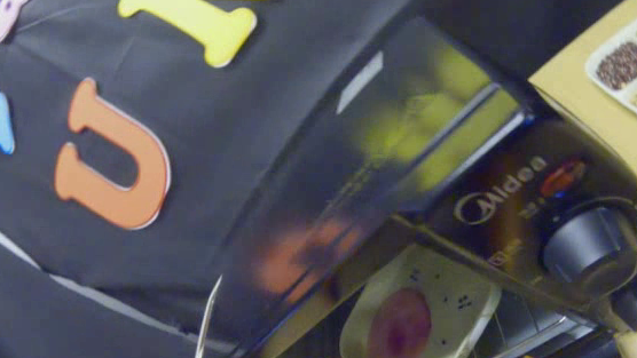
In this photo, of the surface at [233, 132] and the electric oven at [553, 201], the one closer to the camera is the electric oven at [553, 201].
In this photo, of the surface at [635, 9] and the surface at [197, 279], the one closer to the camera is the surface at [635, 9].
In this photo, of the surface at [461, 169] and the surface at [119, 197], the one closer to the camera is the surface at [461, 169].
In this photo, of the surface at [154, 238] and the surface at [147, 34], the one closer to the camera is the surface at [147, 34].
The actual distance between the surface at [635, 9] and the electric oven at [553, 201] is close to 46.4 cm.
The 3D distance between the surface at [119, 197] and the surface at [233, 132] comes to 30.9 cm.
